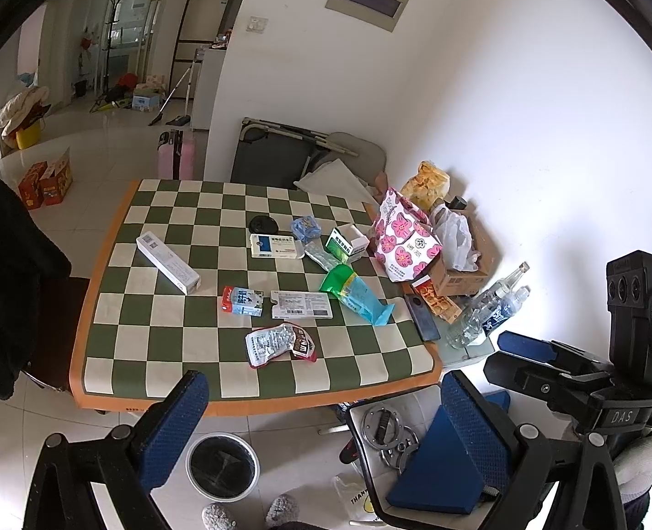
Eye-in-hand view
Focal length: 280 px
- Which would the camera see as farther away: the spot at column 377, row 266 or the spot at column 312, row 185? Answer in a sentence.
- The spot at column 312, row 185 sits farther back.
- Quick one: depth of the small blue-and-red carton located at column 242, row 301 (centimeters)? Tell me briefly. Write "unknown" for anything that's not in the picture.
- Approximately 55.0 cm.
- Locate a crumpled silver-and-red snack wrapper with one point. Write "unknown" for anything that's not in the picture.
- column 279, row 343
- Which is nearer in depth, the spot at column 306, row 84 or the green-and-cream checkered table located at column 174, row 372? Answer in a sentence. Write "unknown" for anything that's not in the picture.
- The green-and-cream checkered table located at column 174, row 372 is closer.
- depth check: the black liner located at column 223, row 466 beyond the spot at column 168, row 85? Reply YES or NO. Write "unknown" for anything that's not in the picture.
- NO
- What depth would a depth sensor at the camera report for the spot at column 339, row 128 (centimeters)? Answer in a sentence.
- I'd say 135.7 cm.
